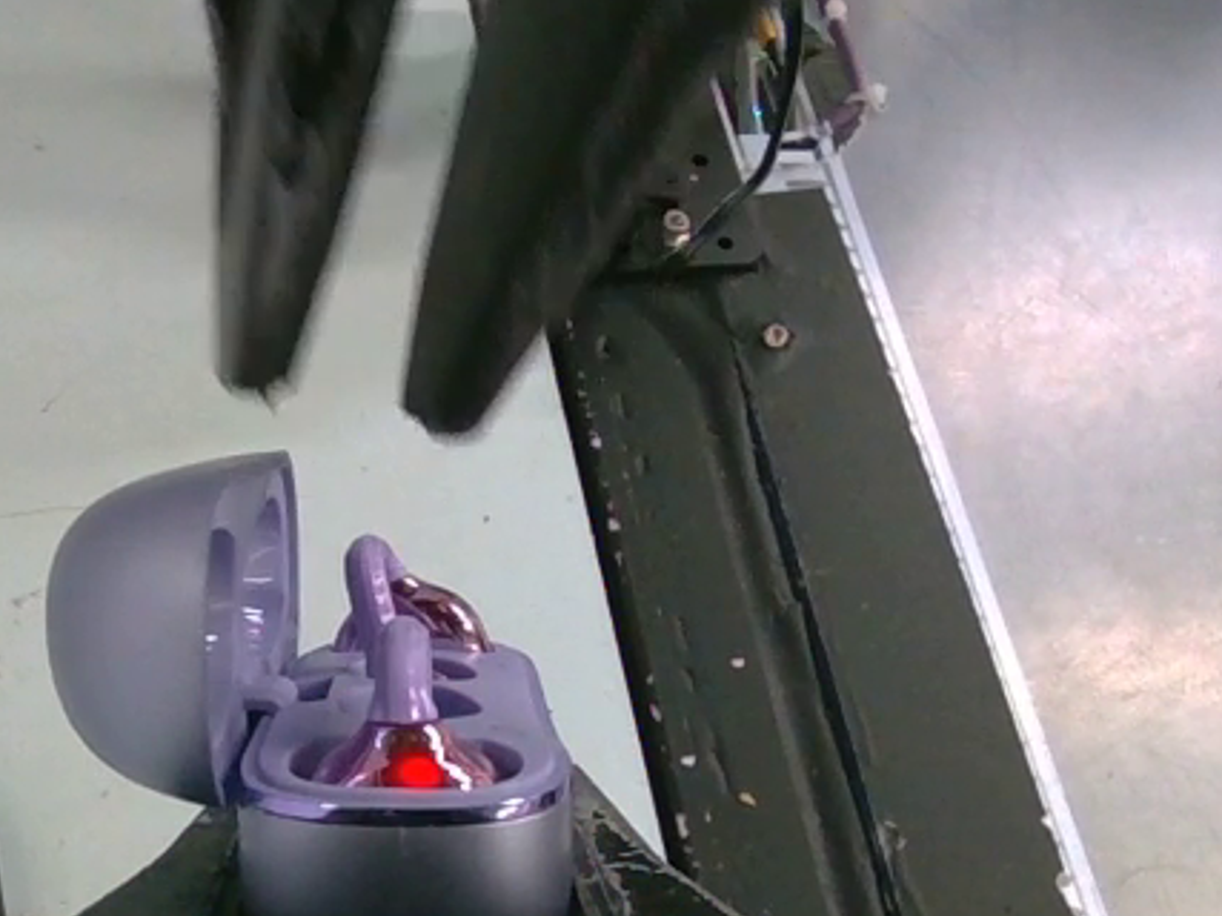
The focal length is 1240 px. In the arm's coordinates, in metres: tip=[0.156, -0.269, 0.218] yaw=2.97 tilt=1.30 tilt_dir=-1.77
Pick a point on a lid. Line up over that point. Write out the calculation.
Lid: at (178, 553)
Where the gripper would land: (422, 797)
Offset right in the picture ≈ -0.025 m
Offset up in the picture ≈ 0.001 m
Picture right, in the arm's axes = (cos(yaw), sin(yaw)) = (cos(2.97), sin(2.97)) = (-0.985, 0.171)
Picture up, in the arm's axes = (-sin(yaw), cos(yaw)) = (-0.171, -0.985)
Move = offset right * picture right + offset up * picture up = -0.025 * (-0.985, 0.171) + 0.001 * (-0.171, -0.985) = (0.024, -0.005) m
Target = tip + move = (0.156, -0.269) + (0.024, -0.005) = (0.180, -0.274) m
Length of the move = sqrt(0.024^2 + (-0.005)^2) = 0.025 m
Lined up before moving (within 0.02 m)? 0.025 >= 0.02, so no
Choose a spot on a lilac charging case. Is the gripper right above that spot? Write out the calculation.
Lilac charging case: at (404, 883)
Where the gripper would land: (422, 797)
Offset right in the picture ≈ -0.006 m
Offset up in the picture ≈ -0.022 m
Picture right, in the arm's axes = (cos(yaw), sin(yaw)) = (cos(2.97), sin(2.97)) = (-0.985, 0.171)
Picture up, in the arm's axes = (-sin(yaw), cos(yaw)) = (-0.171, -0.985)
Move = offset right * picture right + offset up * picture up = -0.006 * (-0.985, 0.171) + (-0.022) * (-0.171, -0.985) = (0.010, 0.021) m
Target = tip + move = (0.156, -0.269) + (0.010, 0.021) = (0.166, -0.248) m
Length of the move = sqrt(0.010^2 + 0.021^2) = 0.023 m
Lined up (within 0.02 m)? 0.023 >= 0.02, so no
